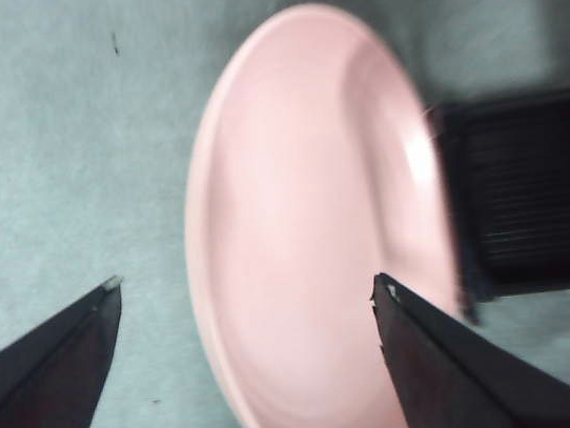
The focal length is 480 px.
**Question:** Need to know: does aligning with the pink plate @ x=314, y=217 require a leftward move of the jaws? Return JSON.
**Answer:** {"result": false}

**Question:** How far away along the pointing direction is the pink plate @ x=314, y=217 from the gripper fingertips? [mm] Roughly is fine. Return JSON.
**Answer:** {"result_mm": 126}

